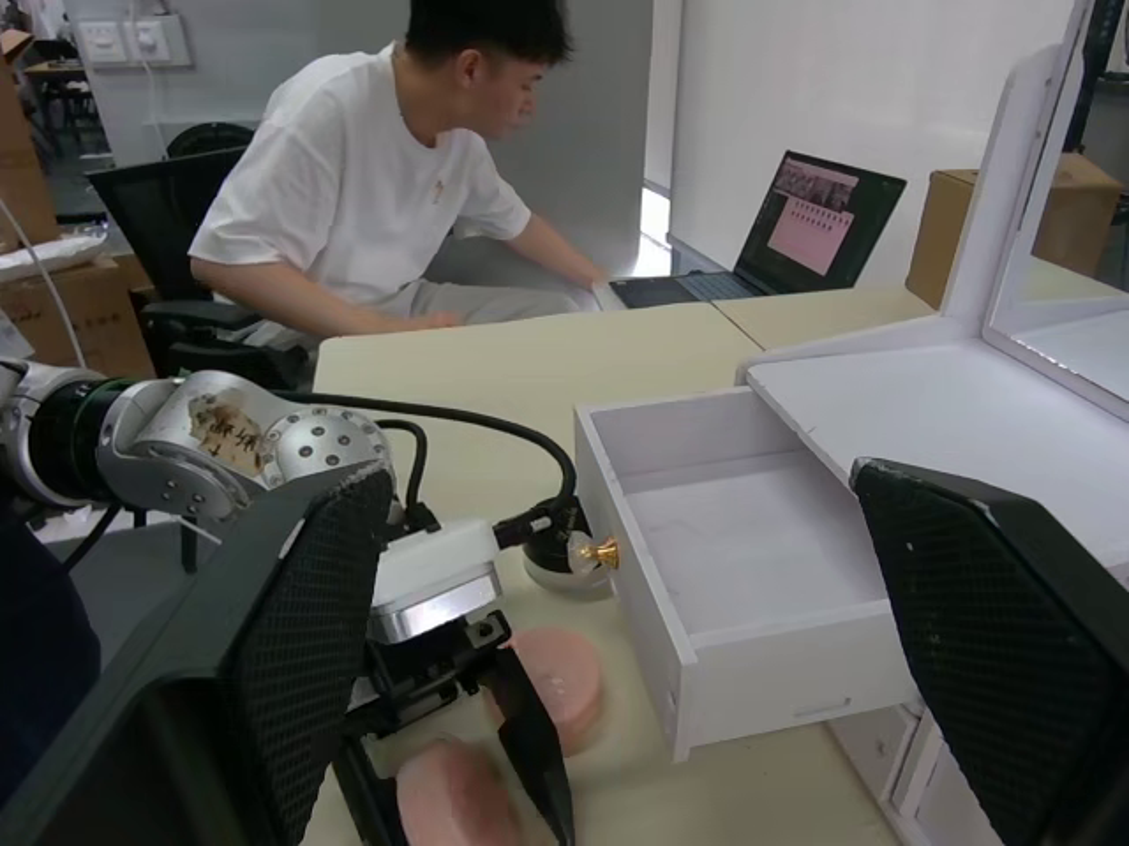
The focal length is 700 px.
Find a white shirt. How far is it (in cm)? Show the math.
Location: (336, 192)
Edge pixels: (265, 120), (414, 280)
Size in the image = sqrt((414 - 265)^2 + (280 - 120)^2) = 219 px
Real size ≈ 30.3 cm
Distance from the camera = focal length * real size / size in the image = 700 * 30.3 / 219 = 96.8 cm
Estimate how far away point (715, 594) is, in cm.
26.3
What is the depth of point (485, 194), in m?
1.18
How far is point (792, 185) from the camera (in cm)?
111.4
